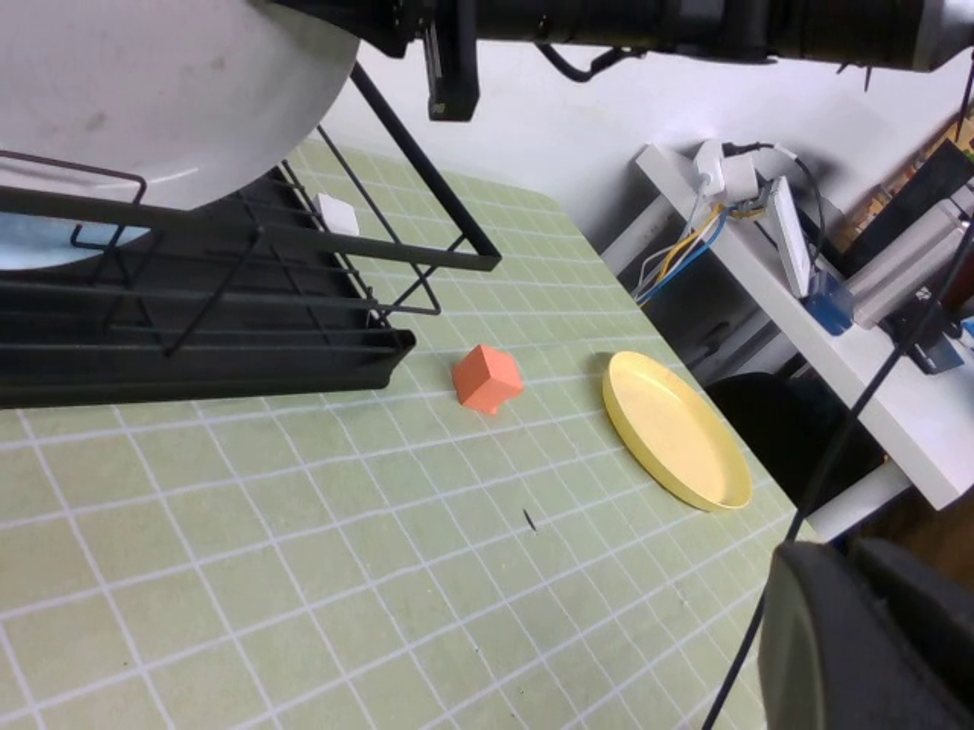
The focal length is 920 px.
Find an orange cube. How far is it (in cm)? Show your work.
Pixel: (487, 379)
Edge pixels: (460, 399), (513, 358)
Size in the image = √((513 − 460)² + (399 − 358)²) = 67 px
Real size ≈ 5.5 cm
Distance from the camera = focal length × real size / size in the image = 920 × 5.5 / 67 = 75.5 cm
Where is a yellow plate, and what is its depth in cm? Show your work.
Pixel: (674, 428)
Edge pixels: (605, 366), (744, 504)
Size in the image = √((744 − 605)² + (504 − 366)²) = 196 px
Real size ≈ 19.2 cm
Distance from the camera = focal length × real size / size in the image = 920 × 19.2 / 196 = 90.1 cm
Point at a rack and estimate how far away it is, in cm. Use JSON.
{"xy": [198, 320], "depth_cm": 47.9}
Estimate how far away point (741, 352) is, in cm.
254.5
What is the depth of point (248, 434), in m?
0.541
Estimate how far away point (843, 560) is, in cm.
10.4
